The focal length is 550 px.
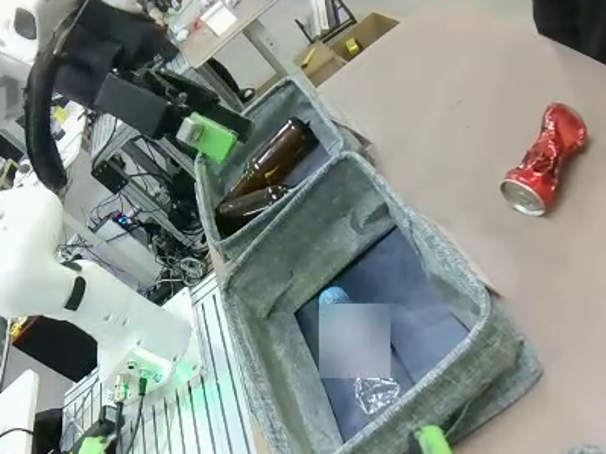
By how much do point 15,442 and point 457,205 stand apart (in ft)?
2.968

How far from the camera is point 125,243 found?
235.2 cm

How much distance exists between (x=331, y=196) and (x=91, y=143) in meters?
1.997

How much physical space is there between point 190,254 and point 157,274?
17.9 cm

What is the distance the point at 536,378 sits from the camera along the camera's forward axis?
0.419 metres

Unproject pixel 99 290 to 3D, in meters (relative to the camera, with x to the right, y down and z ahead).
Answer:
(-0.343, 0.104, 0.876)

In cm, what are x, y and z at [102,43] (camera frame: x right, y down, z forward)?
(-15.1, -14.6, 38.9)

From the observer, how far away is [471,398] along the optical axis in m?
0.394

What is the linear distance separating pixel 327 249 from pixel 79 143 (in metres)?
2.018

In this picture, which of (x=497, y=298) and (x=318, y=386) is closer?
(x=497, y=298)

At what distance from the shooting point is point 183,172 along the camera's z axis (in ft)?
8.548

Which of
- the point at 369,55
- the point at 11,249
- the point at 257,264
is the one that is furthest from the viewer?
the point at 369,55

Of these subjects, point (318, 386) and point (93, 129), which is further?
point (93, 129)

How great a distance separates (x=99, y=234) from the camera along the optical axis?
2.337 m

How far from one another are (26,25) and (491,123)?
1.730ft

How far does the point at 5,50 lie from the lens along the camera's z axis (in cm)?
38.8

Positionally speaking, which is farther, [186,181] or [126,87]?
[186,181]

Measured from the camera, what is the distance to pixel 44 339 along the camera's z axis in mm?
2106

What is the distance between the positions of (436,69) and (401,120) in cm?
11.4

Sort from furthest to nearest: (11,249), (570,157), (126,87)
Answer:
(11,249) > (570,157) > (126,87)

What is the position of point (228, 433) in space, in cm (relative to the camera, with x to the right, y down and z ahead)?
(-10.9, 30.9, 77.6)

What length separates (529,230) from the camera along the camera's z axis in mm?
523

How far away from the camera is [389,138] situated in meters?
0.757
